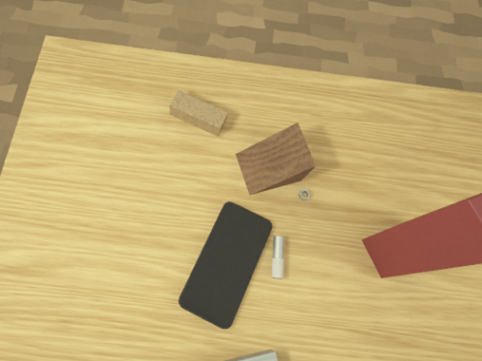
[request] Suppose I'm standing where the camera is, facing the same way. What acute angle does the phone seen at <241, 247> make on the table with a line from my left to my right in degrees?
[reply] 66 degrees
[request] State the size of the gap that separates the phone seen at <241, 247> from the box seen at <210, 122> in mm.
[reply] 94 mm
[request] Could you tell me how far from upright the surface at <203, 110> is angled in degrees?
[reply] 90 degrees
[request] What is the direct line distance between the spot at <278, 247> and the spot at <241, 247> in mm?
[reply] 44 mm
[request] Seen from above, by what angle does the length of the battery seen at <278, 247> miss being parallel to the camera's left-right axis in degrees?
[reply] 86 degrees
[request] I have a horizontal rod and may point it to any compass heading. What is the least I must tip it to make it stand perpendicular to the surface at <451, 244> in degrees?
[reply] 0 degrees
